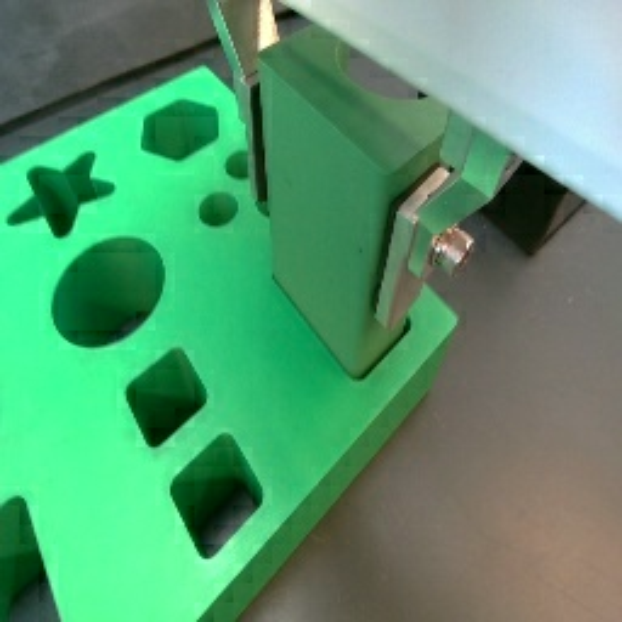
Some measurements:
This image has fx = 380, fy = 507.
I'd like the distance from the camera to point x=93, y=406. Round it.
15 centimeters.

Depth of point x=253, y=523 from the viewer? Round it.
13 centimeters.

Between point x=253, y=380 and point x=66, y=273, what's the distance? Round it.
11 centimeters.

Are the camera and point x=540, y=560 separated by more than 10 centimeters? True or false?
True.

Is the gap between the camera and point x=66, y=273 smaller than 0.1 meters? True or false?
False.

